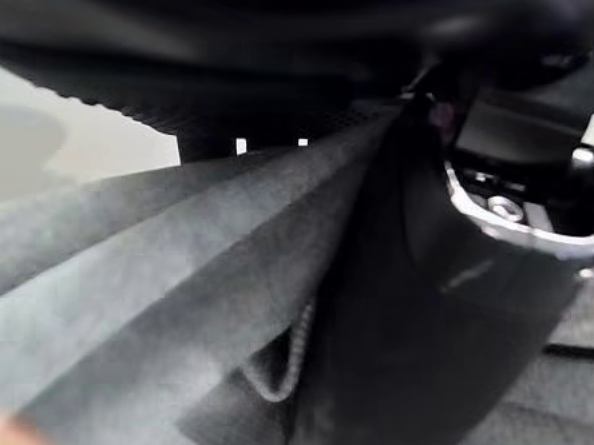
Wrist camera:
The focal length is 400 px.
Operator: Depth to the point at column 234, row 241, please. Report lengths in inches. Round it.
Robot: Close to 3 inches.
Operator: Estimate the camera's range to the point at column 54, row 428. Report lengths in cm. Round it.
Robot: 7 centimetres, roughly.
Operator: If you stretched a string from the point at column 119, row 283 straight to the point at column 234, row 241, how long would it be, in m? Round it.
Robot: It's about 0.02 metres.
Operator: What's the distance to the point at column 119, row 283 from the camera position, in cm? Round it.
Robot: Depth: 7 centimetres.
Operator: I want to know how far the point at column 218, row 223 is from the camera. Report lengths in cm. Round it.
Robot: The depth is 7 centimetres.
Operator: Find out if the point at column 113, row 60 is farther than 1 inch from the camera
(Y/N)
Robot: Y
